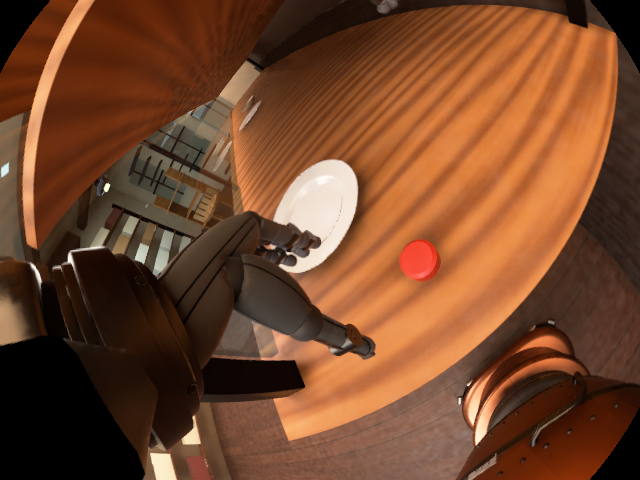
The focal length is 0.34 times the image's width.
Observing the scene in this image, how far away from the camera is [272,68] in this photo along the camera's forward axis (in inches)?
81.71

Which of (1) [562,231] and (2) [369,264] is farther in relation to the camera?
(2) [369,264]

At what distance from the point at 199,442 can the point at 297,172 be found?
311.7cm

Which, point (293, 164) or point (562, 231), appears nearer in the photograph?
point (562, 231)

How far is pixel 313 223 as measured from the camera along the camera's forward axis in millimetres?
383

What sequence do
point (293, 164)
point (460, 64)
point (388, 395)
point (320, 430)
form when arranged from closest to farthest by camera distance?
point (388, 395) < point (320, 430) < point (460, 64) < point (293, 164)

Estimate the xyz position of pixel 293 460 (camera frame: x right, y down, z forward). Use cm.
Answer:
(-21.8, 181.4, 112.0)

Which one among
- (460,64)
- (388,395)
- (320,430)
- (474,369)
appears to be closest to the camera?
(388,395)

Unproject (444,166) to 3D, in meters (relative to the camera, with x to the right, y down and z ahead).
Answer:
(0.163, -0.096, 0.241)

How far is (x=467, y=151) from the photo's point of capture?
0.723 feet

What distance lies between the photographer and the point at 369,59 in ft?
1.58

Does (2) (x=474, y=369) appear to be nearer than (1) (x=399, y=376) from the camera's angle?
No

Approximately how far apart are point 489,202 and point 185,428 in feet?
0.93

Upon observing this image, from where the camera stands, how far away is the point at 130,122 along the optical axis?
24.1cm

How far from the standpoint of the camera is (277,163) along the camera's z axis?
2.016ft

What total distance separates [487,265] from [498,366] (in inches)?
28.32

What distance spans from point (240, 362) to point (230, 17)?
745 mm

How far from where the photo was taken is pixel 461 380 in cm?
74.1

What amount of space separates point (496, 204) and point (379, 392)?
0.25 metres

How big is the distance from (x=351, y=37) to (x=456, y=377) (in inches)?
66.44

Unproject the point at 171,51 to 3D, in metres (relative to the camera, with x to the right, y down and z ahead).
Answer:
(-0.250, -0.317, 0.204)

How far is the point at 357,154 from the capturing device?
0.37 meters

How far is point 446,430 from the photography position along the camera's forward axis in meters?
0.66
